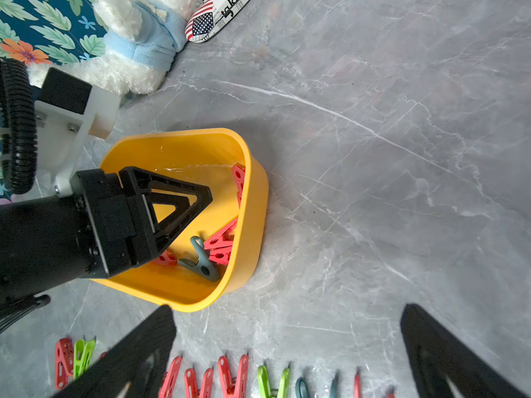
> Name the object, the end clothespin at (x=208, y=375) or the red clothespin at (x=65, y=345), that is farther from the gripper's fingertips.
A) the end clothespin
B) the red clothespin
B
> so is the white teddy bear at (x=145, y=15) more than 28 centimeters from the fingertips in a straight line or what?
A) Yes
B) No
A
